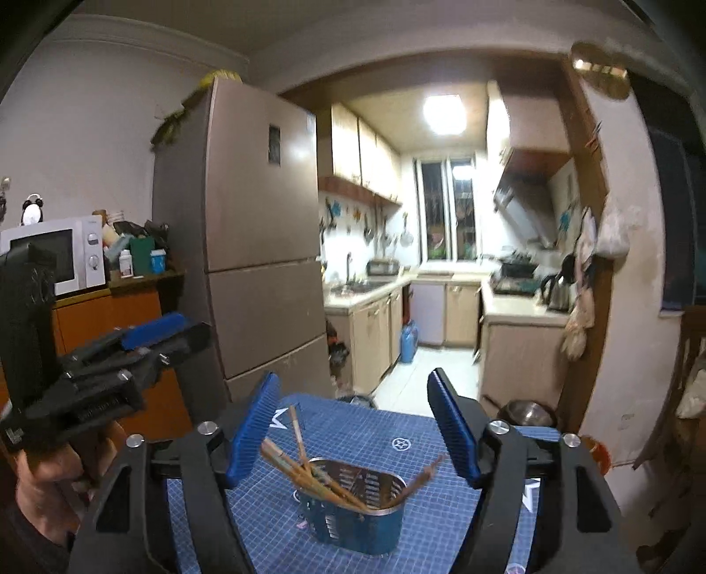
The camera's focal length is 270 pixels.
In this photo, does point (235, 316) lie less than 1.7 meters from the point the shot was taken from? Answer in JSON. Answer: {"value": true}
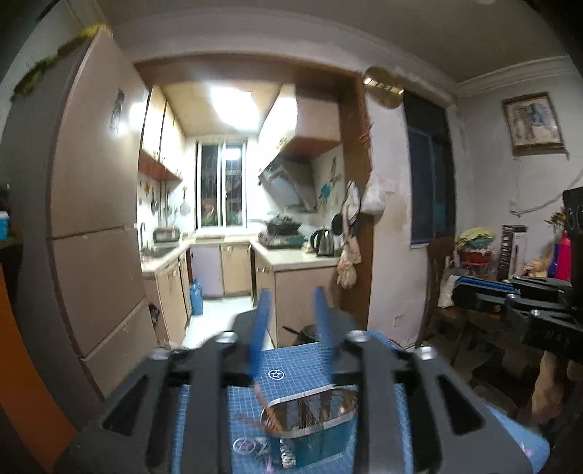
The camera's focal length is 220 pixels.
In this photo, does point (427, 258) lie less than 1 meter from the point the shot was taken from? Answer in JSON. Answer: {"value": false}
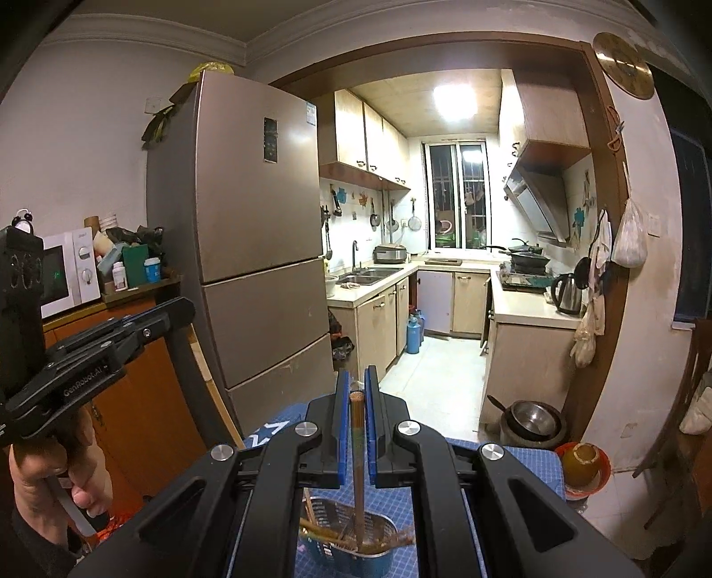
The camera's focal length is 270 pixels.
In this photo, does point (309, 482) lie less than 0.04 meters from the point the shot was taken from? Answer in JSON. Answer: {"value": false}
